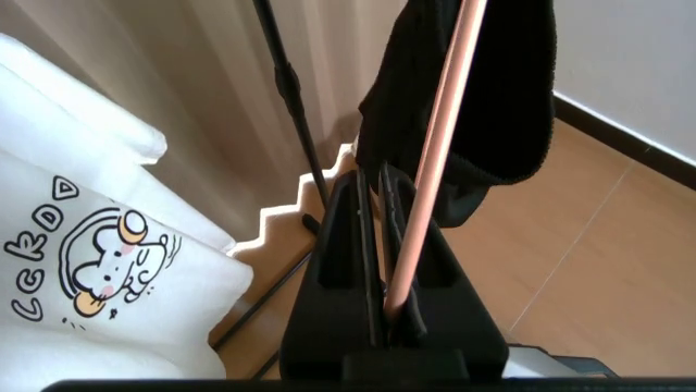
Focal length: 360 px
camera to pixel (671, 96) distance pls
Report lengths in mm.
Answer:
1116 millimeters.
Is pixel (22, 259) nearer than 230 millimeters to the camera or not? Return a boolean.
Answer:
False
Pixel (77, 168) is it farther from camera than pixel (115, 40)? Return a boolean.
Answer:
False
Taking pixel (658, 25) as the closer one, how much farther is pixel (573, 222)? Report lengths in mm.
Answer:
257 millimeters.
